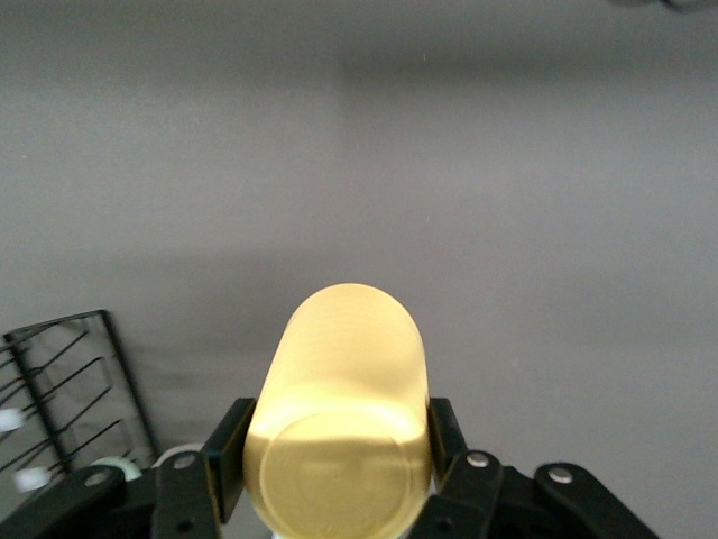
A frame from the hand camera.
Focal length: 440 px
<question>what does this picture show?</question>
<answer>it shows a pale yellow, cup-like object held between the black fingers of a gripper over a grey surface, with a black wire rack off to the left.</answer>
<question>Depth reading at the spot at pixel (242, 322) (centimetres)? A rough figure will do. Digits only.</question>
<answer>52</answer>
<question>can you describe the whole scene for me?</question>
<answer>a black robot gripper is holding a smooth, pale yellow rounded object, maybe a cup, above a plain grey surface. off to the left there's a black wire rack with a few white bits around it. part of something dark also peeks in at the top right corner.</answer>
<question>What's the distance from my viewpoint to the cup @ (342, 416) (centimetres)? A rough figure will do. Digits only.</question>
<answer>13</answer>
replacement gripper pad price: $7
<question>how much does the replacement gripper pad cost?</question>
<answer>it's $7</answer>
